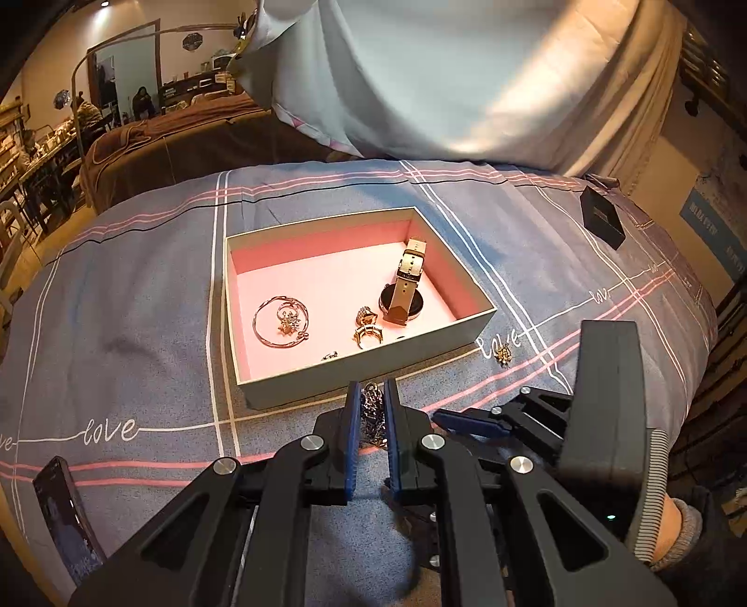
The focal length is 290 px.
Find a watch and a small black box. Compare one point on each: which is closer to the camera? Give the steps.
Watch: at (413, 257), depth ~ 22.9 cm
Small black box: at (605, 211), depth ~ 52.4 cm
Comparison: 22.9 < 52.4
Closer to the camera: watch
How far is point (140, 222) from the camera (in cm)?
29.5
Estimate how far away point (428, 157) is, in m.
0.502
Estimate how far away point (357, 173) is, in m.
0.402
